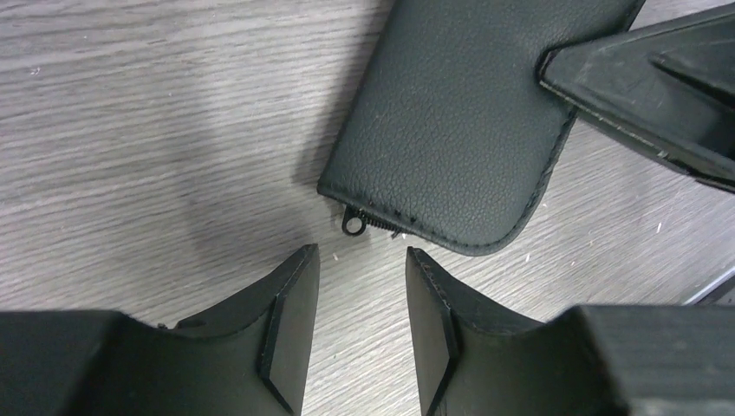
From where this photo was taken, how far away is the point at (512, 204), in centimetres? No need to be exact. Roughly 17 cm
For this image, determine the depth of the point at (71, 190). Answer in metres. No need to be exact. Roughly 0.11 m
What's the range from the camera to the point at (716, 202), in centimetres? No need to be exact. Roughly 34 cm
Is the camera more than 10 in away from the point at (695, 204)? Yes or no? Yes
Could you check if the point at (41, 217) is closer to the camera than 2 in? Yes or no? No
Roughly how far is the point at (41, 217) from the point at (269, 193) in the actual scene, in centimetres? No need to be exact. Roughly 7 cm
